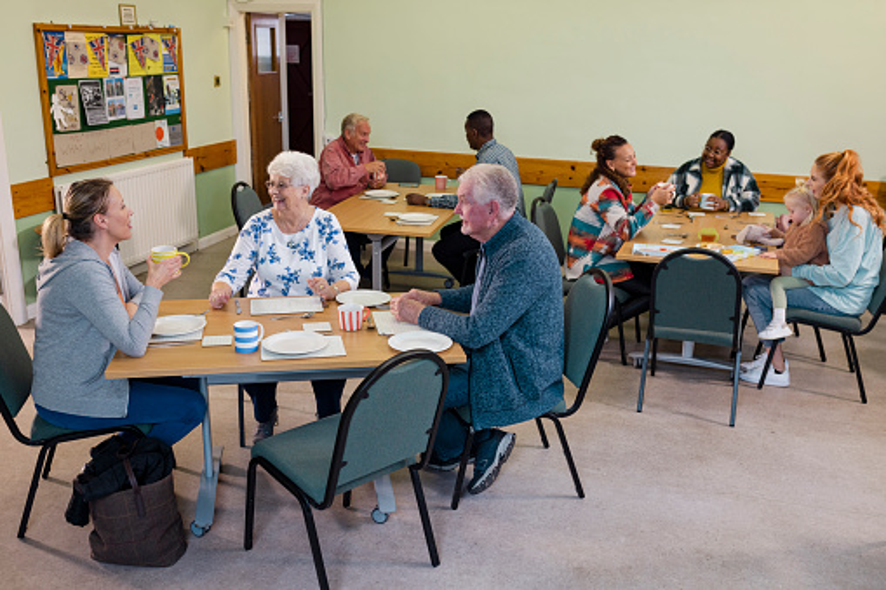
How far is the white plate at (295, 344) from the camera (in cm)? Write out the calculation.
Edge pixels: (261, 342), (328, 342)
Real size ≈ 22.2 cm
Size in the image = 328 − 261 = 67 px
Focal length ≈ 790 px
Depth = focal length × real size ÷ size in the image = 790 × 22.2 ÷ 67 = 261.8 cm
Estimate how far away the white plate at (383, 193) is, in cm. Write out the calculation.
Edge pixels: (363, 195), (399, 193)
Real size ≈ 25.7 cm
Size in the image = √((399 − 363)² + (195 − 193)²) = 36 px
Depth = focal length × real size ÷ size in the image = 790 × 25.7 ÷ 36 = 564.0 cm
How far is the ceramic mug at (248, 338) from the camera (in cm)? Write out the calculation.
Edge pixels: (248, 320), (248, 353)
Real size ≈ 11.0 cm
Size in the image = 353 − 320 = 33 px
Depth = focal length × real size ÷ size in the image = 790 × 11.0 ÷ 33 = 263.3 cm
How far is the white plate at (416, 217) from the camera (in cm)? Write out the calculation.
Edge pixels: (398, 218), (438, 217)
Real size ≈ 24.7 cm
Size in the image = √((438 − 398)² + (218 − 217)²) = 40 px
Depth = focal length × real size ÷ size in the image = 790 × 24.7 ÷ 40 = 487.8 cm
